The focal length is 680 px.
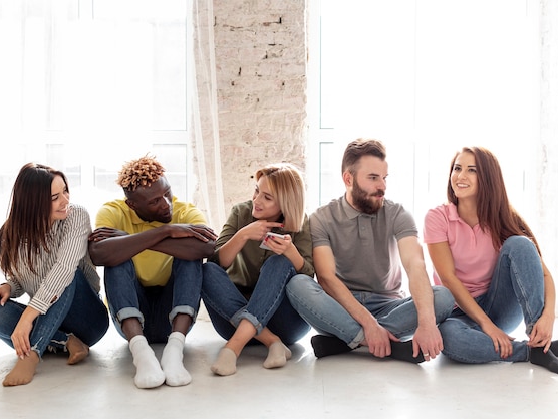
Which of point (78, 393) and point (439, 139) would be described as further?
point (439, 139)

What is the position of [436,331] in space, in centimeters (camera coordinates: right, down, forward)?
(63, 48, 272)

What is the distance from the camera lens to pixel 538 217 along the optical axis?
4.04 meters

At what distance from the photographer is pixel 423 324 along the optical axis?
107 inches

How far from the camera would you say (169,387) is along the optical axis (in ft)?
8.23

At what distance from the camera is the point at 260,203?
2.96m

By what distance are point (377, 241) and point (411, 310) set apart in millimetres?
376

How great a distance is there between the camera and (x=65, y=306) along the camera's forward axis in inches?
105

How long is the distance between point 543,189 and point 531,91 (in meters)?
0.57

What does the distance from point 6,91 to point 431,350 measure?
278 centimetres

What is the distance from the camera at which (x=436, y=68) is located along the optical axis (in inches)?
154

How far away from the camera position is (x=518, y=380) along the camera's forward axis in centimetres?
259

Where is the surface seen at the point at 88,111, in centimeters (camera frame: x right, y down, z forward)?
(-108, -56, 384)

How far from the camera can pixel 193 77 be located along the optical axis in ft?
12.5

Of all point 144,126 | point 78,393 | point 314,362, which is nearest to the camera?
point 78,393

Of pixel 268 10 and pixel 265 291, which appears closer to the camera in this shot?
pixel 265 291

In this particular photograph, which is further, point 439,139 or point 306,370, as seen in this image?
point 439,139

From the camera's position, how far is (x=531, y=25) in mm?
3958

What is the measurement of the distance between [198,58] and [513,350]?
7.41 ft

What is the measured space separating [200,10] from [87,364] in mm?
2056

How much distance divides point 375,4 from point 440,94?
0.64m

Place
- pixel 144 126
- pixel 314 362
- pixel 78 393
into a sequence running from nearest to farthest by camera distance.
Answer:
pixel 78 393 → pixel 314 362 → pixel 144 126

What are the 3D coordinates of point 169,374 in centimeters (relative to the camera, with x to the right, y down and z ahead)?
(-41, 61, 252)
